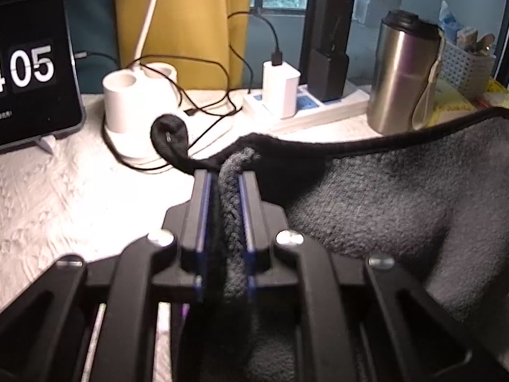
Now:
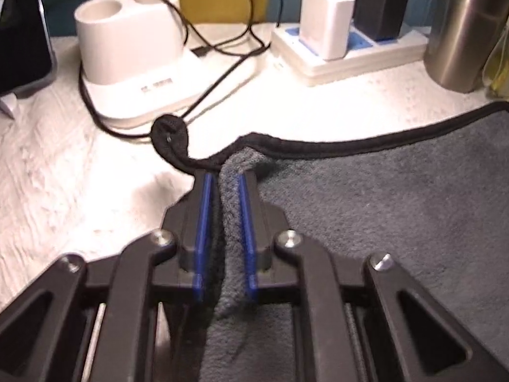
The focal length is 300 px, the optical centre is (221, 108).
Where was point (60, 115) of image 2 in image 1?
[90, 153]
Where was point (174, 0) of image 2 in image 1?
[172, 76]
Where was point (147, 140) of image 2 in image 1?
[155, 172]
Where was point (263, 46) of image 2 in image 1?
[236, 109]
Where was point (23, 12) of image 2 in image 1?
[60, 74]
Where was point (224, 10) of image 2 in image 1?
[208, 81]
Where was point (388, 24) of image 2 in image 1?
[331, 88]
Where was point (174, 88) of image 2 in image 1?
hidden
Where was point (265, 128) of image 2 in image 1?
hidden
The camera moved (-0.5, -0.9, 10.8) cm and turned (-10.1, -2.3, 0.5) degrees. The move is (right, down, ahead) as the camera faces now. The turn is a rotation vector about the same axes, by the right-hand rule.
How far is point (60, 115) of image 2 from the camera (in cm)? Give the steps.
In image 1: (90, 153)
Lens distortion: too large to triangulate
Depth by eye ≈ 22.2 cm
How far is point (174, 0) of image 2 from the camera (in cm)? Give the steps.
In image 1: (172, 76)
Lens distortion: too large to triangulate
Depth by eye ≈ 23.5 cm
